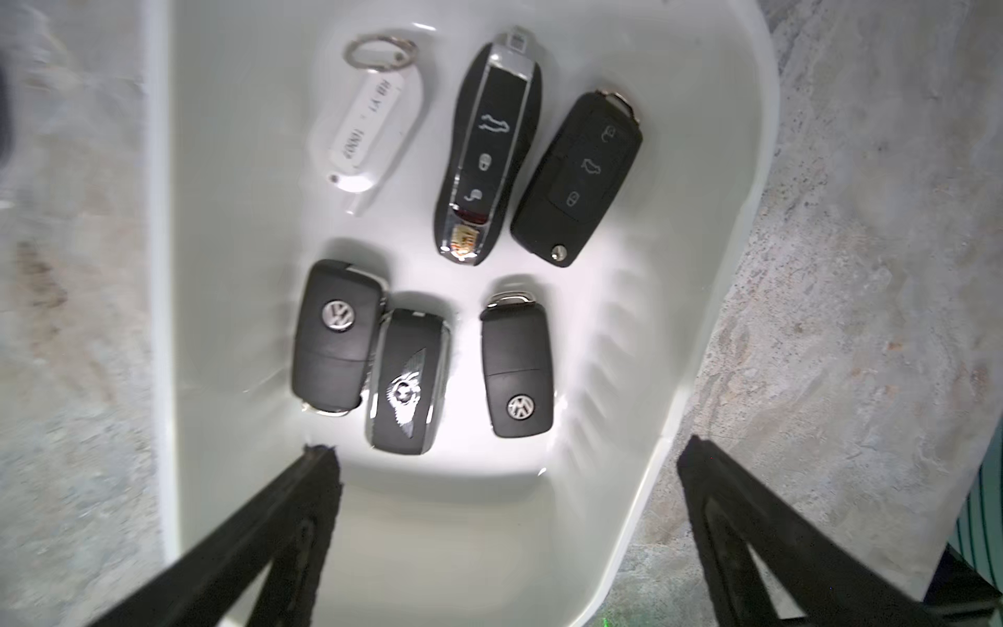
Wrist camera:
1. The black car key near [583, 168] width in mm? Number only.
34
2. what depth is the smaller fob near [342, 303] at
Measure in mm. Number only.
154
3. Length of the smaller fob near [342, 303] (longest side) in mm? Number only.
64
